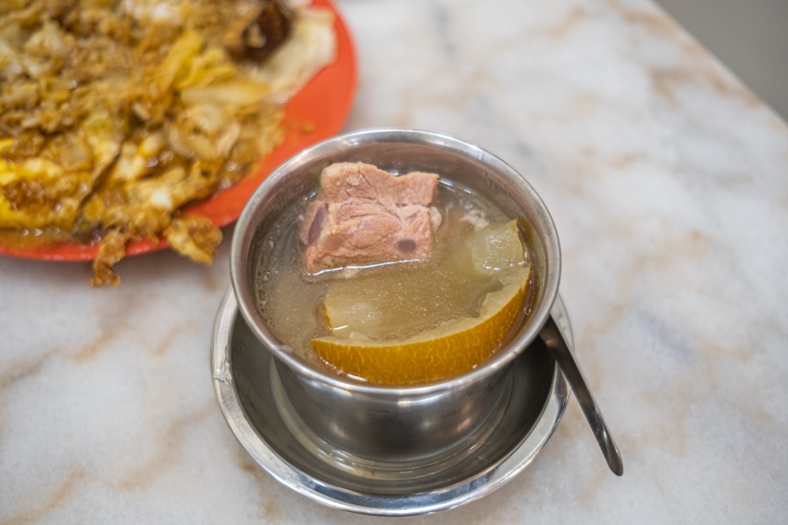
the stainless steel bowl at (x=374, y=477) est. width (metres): 0.121
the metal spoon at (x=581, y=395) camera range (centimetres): 24.4
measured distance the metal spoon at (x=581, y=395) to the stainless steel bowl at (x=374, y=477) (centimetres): 8.3
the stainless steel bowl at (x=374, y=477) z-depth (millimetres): 263
